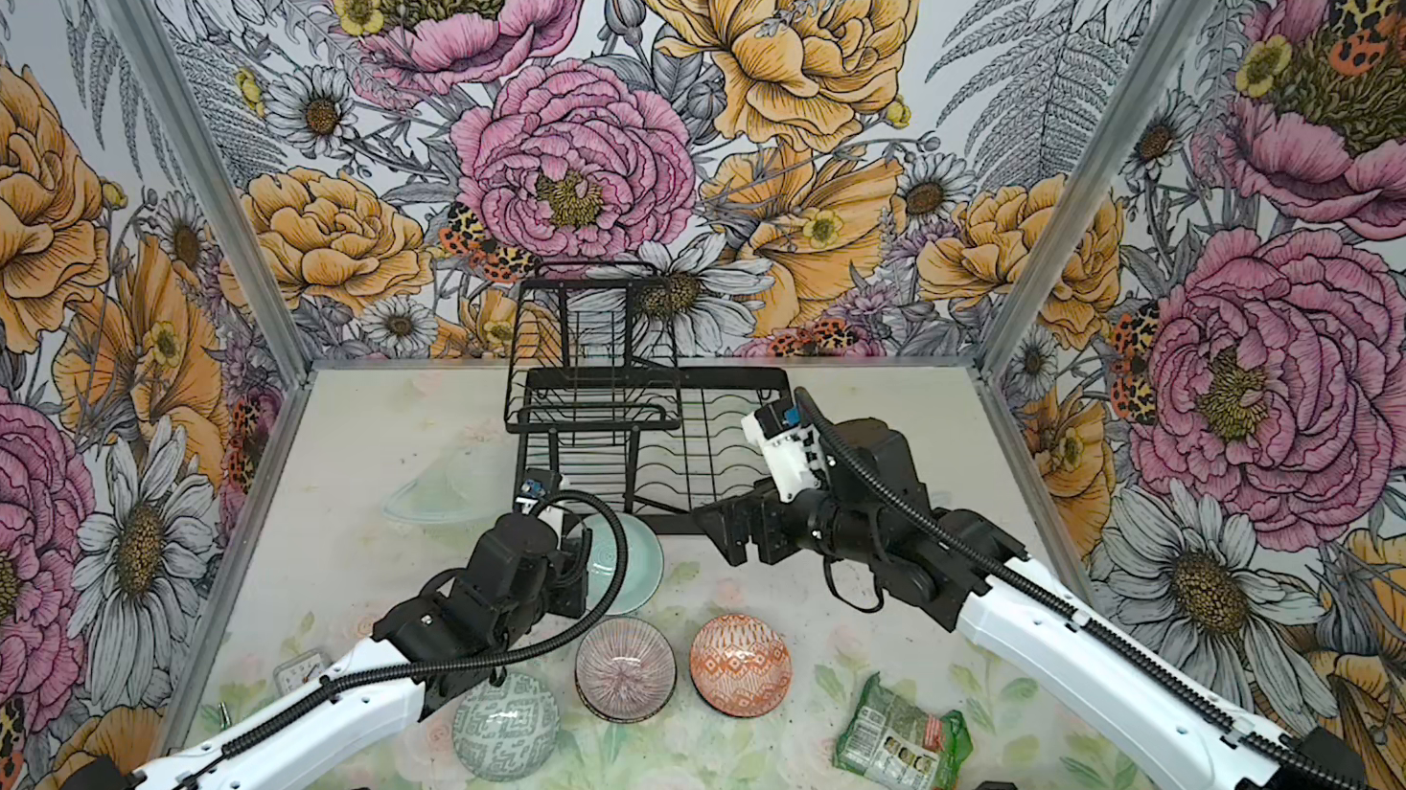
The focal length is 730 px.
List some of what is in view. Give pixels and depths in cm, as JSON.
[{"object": "green snack packet", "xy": [919, 755], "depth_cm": 80.1}]
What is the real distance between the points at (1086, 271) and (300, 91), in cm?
109.8
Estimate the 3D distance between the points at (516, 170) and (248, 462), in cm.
60.5
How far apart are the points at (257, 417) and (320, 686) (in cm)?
76.2
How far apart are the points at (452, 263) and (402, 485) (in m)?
0.349
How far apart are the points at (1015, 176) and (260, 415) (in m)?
1.184
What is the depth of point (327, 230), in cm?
108.4
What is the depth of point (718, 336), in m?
1.244
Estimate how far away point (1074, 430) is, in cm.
106.9
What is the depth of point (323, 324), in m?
1.220
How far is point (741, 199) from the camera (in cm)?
104.7
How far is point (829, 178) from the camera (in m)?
1.023
